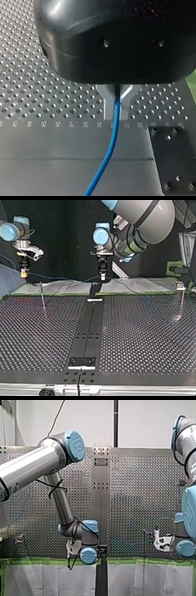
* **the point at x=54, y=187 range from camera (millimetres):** 288
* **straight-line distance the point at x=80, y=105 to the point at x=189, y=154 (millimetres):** 170
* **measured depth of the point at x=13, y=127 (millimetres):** 344
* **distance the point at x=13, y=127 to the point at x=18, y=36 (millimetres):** 232
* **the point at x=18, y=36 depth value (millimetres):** 502
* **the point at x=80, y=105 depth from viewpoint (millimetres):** 382
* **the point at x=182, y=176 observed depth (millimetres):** 302
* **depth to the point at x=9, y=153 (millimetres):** 316
